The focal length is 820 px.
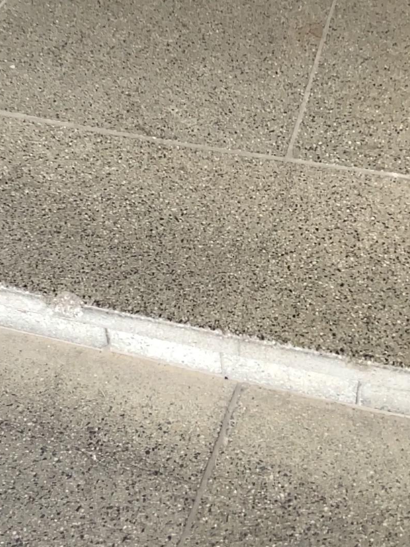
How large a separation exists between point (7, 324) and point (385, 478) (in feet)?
2.07

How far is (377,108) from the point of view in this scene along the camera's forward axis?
4.85 feet

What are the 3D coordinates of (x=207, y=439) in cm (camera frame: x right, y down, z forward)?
(0, 23, 117)

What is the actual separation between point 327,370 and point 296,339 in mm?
73

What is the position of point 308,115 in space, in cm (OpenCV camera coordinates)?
(19, -29, 147)

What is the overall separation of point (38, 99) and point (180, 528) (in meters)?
0.87

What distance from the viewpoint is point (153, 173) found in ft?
4.51

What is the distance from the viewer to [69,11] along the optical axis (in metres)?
1.82

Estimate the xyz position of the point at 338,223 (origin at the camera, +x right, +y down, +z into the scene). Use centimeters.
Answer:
(21, -8, 126)

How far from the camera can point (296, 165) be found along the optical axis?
4.48 ft

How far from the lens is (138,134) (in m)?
1.46

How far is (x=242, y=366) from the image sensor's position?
1.21 metres

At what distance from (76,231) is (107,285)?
0.13m

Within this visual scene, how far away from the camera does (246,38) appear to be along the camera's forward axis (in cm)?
169

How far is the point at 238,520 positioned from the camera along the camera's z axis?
109 cm

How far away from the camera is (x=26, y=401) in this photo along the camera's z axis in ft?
4.06
